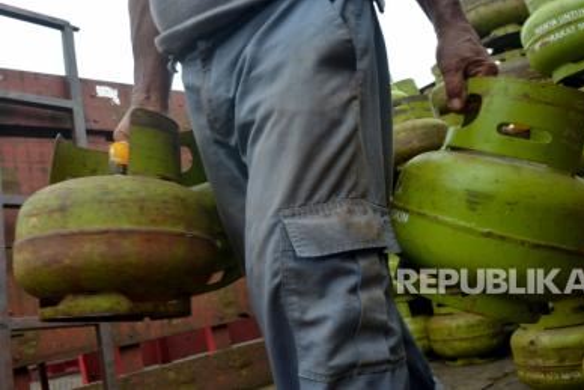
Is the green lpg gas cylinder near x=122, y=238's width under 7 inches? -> no
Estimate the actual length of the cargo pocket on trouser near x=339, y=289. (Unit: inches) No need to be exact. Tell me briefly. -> In real life, the cargo pocket on trouser near x=339, y=289 is about 7 inches long.
